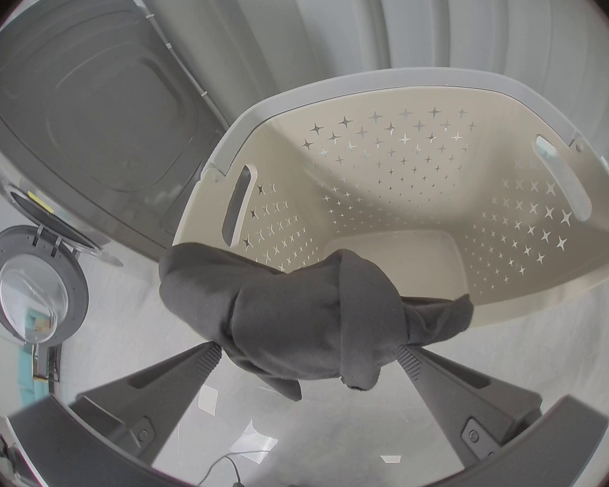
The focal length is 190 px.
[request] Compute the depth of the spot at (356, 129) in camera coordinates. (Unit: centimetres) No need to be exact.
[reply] That's 24cm.
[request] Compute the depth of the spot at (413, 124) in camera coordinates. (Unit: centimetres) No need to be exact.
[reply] That's 21cm.
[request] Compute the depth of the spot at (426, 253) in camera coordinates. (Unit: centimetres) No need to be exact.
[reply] That's 39cm.
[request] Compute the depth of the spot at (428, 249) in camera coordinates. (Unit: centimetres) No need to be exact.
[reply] That's 39cm.
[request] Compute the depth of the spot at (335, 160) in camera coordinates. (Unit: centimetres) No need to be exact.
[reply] That's 29cm.
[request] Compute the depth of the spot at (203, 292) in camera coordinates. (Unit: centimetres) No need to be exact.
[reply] That's 9cm.
